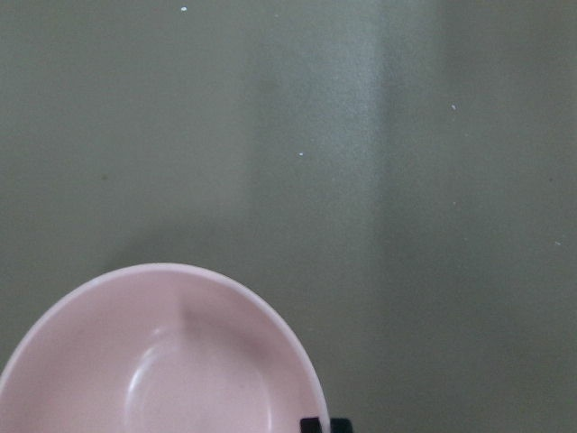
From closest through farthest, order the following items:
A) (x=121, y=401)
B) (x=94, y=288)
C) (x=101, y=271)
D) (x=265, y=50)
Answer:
(x=94, y=288) < (x=121, y=401) < (x=101, y=271) < (x=265, y=50)

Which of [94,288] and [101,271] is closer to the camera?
[94,288]

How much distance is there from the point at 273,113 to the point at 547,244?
16.7cm

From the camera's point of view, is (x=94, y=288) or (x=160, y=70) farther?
(x=160, y=70)

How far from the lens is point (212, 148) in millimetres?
247

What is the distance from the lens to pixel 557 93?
0.237m

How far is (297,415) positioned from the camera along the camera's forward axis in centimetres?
19.3

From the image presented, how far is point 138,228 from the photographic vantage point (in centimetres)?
24.0

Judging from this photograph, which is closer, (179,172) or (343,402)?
(343,402)

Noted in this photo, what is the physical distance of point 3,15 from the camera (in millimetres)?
283

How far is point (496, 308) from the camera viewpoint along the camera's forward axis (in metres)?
0.213

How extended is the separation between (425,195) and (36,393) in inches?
8.24

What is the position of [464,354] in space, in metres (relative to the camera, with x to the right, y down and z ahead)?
(0.088, 0.070, 0.209)

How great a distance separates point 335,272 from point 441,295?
0.056 m

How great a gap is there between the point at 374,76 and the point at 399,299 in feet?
0.430

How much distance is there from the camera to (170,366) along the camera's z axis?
0.209 meters

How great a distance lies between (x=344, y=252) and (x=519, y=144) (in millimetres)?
115

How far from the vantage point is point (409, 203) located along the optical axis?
9.05 inches

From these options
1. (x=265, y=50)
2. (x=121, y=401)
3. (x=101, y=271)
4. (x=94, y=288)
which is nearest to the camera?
(x=94, y=288)

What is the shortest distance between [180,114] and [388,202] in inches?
5.31

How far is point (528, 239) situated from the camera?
8.65 inches

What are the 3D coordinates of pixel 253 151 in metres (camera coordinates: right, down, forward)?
(-0.021, -0.038, 0.245)

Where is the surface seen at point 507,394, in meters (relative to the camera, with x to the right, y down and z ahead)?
(0.106, 0.088, 0.203)
